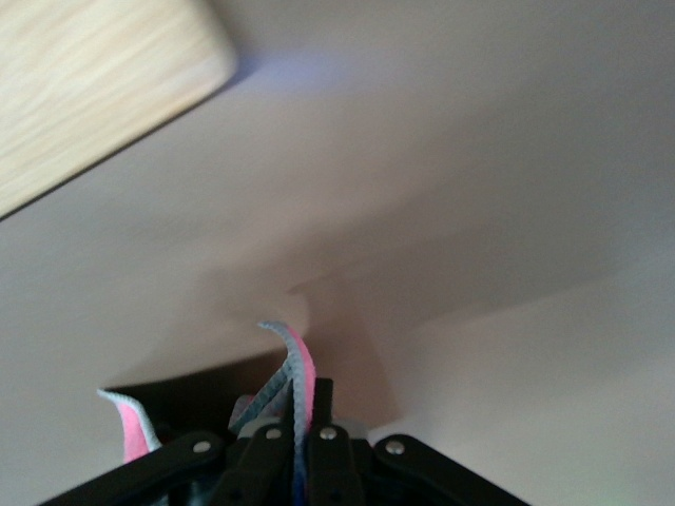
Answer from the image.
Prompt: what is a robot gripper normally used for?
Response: grabbing and holding things

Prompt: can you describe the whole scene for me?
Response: a black gripper comes in from the bottom, with pieces of pink and bluish-grey fabric-like material at its jaws. behind it is a plain greyish surface with soft shadows across it. the rounded corner of a light wooden board shows at the top left.

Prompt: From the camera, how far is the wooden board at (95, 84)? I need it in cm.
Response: 11.0

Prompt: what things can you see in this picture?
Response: there's a pale wooden board, a black gripper and some pink and grey fabric over a plain greyish surface.

